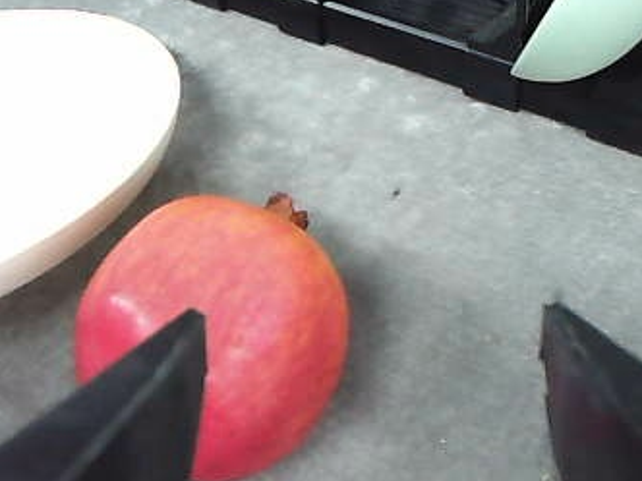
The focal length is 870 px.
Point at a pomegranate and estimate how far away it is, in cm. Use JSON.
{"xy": [240, 263], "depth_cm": 23.4}
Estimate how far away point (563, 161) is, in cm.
31.8
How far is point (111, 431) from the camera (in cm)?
8.9
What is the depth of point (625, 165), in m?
0.31
